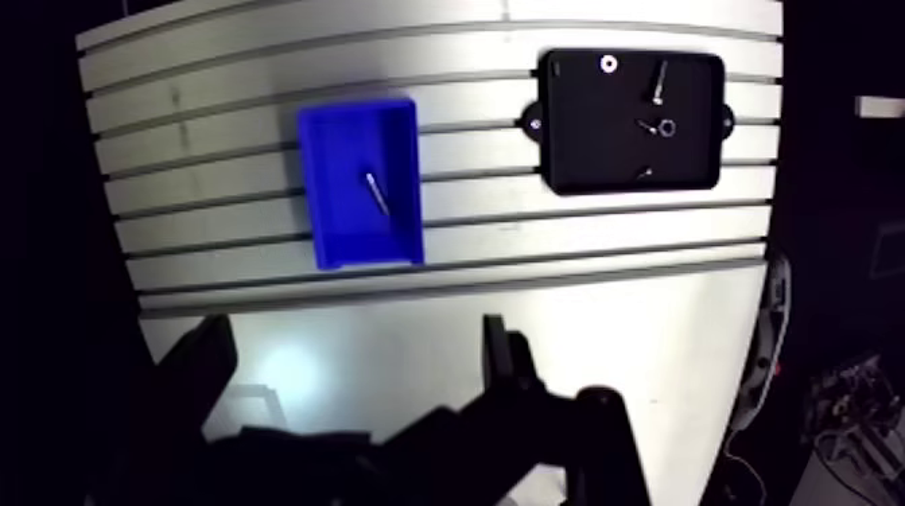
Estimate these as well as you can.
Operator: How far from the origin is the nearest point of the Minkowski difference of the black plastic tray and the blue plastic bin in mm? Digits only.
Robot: 121
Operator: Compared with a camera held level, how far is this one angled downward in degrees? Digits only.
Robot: 68
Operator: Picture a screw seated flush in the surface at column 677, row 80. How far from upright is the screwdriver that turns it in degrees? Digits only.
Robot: 1
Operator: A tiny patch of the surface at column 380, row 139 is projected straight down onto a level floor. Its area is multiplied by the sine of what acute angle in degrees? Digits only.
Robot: 85
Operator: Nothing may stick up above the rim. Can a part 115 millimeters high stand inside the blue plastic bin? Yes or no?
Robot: no
